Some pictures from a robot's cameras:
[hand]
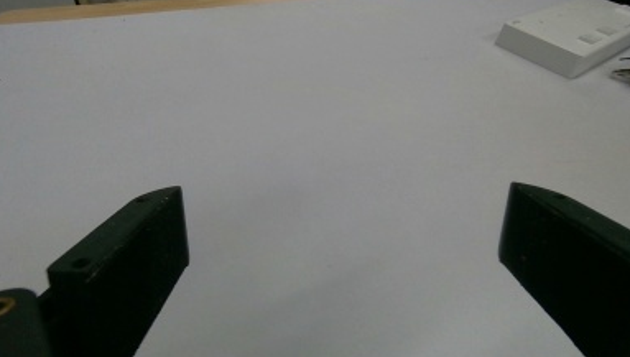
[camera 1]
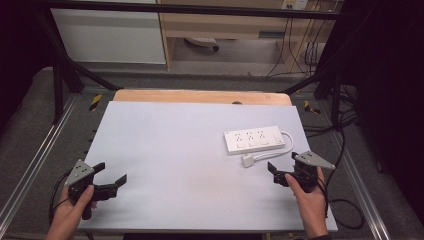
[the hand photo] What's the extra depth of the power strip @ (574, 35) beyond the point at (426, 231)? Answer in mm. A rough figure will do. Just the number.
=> 173
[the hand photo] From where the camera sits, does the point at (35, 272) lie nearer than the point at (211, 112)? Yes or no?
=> Yes.
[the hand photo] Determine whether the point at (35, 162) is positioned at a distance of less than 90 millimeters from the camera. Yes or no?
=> No.
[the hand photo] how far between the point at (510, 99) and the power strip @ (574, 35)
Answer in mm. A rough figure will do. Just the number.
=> 140
